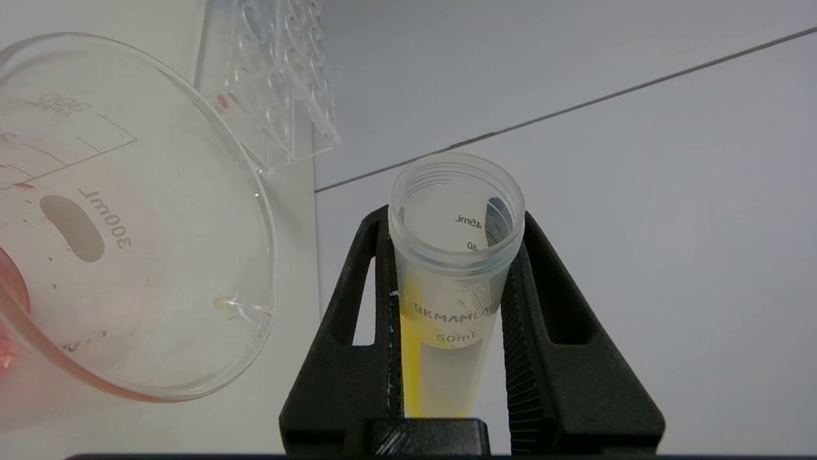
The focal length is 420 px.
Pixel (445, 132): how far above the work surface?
About 0.148 meters.
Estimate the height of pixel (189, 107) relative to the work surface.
About 0.000 meters.
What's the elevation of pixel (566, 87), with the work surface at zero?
About 0.267 meters.
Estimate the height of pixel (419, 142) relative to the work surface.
About 0.121 meters.
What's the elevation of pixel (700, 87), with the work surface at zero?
About 0.361 meters.
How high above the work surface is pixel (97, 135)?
About 0.000 meters.
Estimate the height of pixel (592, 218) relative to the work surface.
About 0.246 meters.
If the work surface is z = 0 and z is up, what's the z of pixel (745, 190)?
About 0.351 meters.
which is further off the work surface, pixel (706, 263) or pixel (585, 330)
Pixel (706, 263).
